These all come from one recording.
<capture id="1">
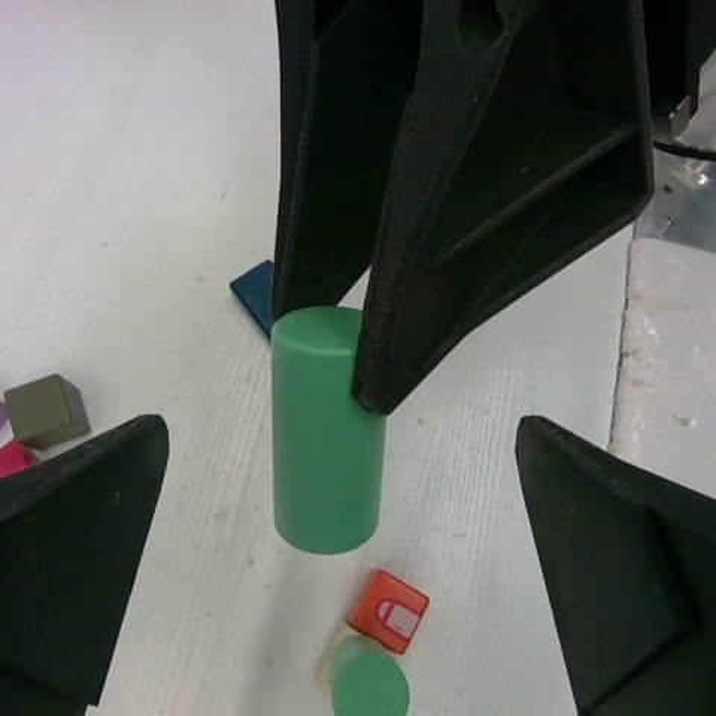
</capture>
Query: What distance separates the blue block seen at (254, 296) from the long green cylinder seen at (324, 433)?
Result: About 8.6 inches
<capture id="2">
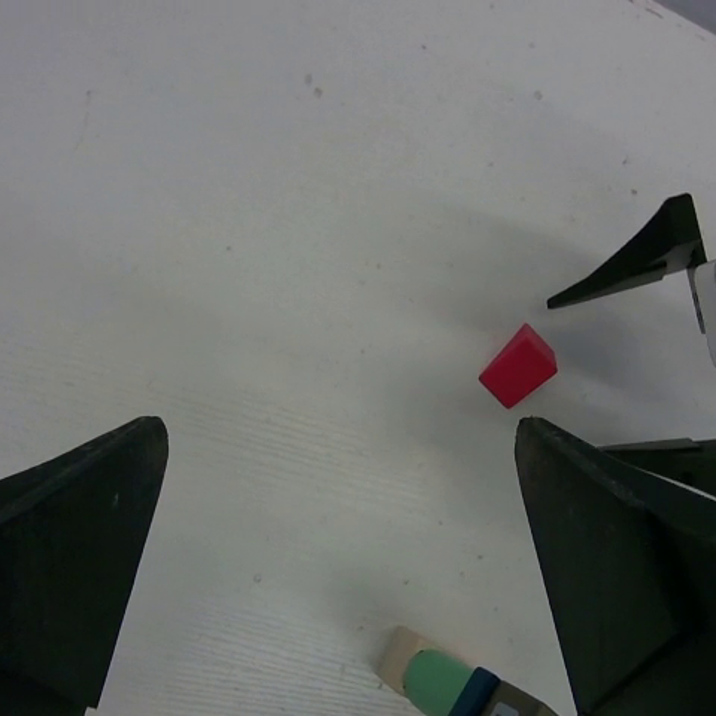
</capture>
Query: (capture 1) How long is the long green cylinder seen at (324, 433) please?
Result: About 2.6 inches
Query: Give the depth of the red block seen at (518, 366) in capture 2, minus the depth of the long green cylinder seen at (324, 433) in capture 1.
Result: 9.1 inches
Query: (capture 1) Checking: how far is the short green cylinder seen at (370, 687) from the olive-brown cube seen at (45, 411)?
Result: About 8.3 inches
